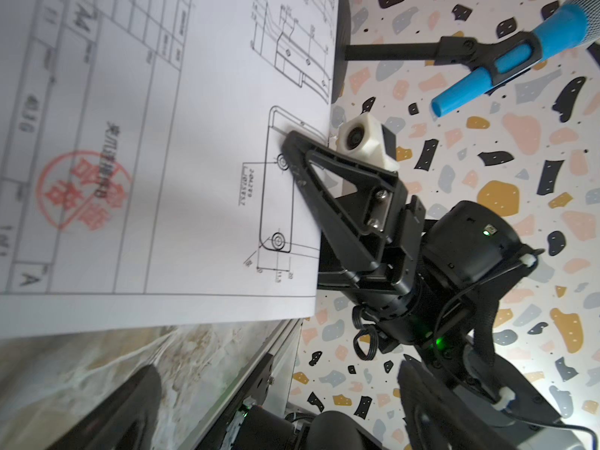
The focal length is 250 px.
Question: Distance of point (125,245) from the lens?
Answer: From the lens, point (125,245) is about 7.9cm away.

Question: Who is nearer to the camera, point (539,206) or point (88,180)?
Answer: Out of point (539,206) and point (88,180), closest to the camera is point (88,180).

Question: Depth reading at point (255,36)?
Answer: The scene depth at point (255,36) is 12.5cm.

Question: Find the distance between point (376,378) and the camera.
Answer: The scene depth at point (376,378) is 54.6cm.

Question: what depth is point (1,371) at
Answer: The distance from the camera to point (1,371) is 7.1cm.

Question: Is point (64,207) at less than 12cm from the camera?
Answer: Yes

